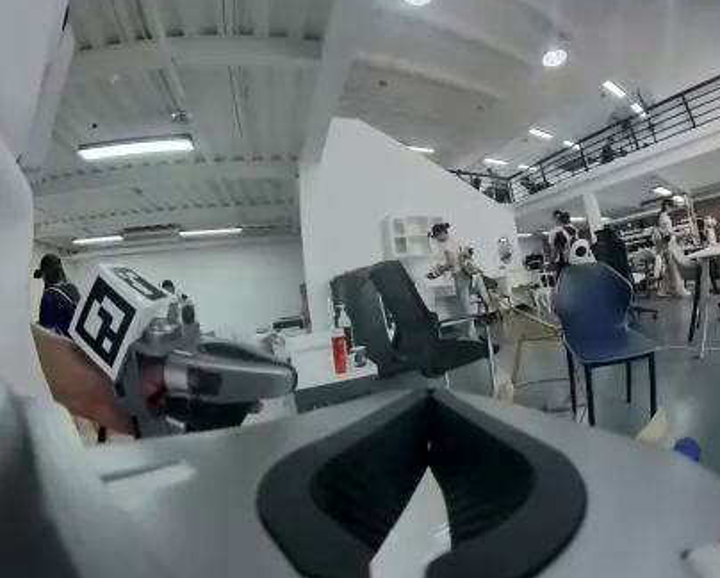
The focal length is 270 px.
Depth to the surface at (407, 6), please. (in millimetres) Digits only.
3346

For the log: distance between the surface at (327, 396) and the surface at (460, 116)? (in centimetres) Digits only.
803.6

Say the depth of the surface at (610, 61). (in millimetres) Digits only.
2885

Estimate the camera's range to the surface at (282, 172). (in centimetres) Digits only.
323.4

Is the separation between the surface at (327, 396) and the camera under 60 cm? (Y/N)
N

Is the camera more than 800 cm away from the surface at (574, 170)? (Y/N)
N

